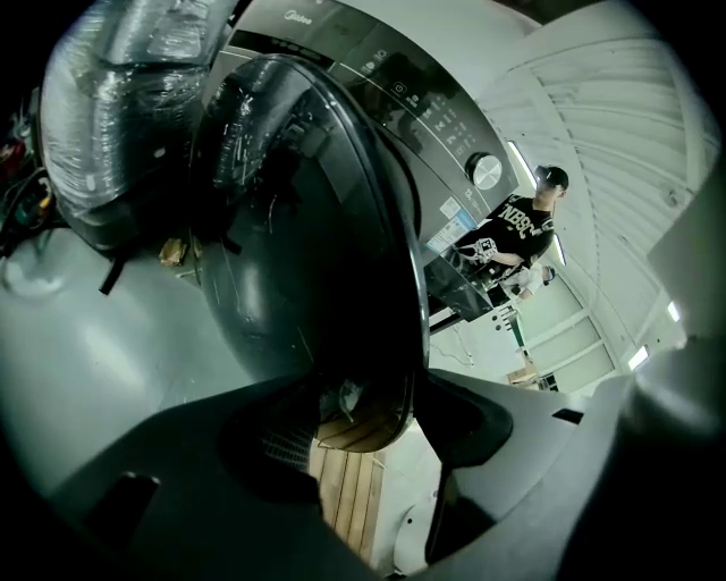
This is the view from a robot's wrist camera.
Depth comparison between the spot at pixel 431,243 and the spot at pixel 480,331: which is farther?

spot at pixel 480,331

In terms of depth, which comes first from the camera: the spot at pixel 506,328 or the spot at pixel 492,272?

spot at pixel 492,272

Does the spot at pixel 495,319 lie farther from the camera than the spot at pixel 480,238? Return a boolean.

True

Is the spot at pixel 473,360 less than 10 feet away from where the picture was taken? Return a boolean.

True

